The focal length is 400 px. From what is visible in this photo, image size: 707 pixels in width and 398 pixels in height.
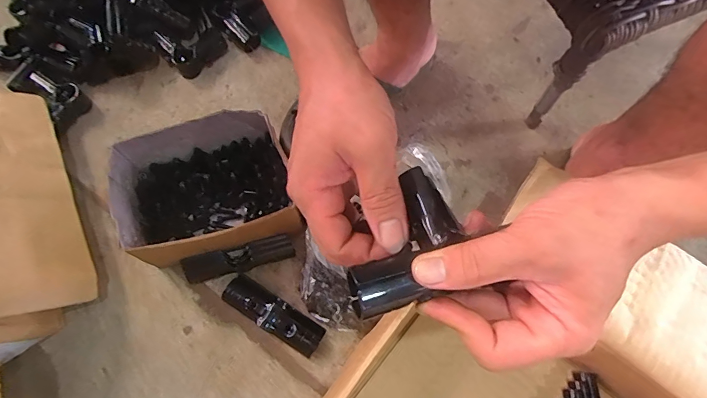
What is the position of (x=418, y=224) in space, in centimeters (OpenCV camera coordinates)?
(4.2, 1.6, 26.4)

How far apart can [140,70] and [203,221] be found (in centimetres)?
27.8

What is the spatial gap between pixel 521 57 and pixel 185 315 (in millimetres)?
615

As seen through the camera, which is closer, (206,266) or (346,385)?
(346,385)

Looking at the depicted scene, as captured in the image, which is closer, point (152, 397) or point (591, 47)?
point (591, 47)

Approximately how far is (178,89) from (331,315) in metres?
0.41

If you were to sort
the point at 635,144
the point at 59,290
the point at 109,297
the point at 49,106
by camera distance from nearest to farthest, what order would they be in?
the point at 635,144 → the point at 59,290 → the point at 109,297 → the point at 49,106

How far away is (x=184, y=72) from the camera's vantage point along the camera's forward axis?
1.998ft

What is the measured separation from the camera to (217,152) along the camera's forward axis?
55.0 cm

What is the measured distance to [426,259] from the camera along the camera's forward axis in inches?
8.94

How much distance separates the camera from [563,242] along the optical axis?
20.0 centimetres

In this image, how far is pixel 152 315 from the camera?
50.8 cm

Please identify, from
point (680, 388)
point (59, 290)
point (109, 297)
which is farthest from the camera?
point (109, 297)

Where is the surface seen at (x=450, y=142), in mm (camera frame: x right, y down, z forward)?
(140, -81, 581)

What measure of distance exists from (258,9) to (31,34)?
0.35m

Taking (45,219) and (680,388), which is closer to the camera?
(680,388)

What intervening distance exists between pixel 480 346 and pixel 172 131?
0.43 meters

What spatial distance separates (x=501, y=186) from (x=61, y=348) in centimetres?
59.6

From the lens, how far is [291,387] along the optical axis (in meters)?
0.47

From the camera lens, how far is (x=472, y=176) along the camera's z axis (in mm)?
561

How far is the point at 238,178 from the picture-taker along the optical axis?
0.54 m

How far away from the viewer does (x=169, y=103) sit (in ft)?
1.99

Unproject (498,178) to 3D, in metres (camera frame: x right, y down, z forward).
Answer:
(0.198, -0.028, 0.549)
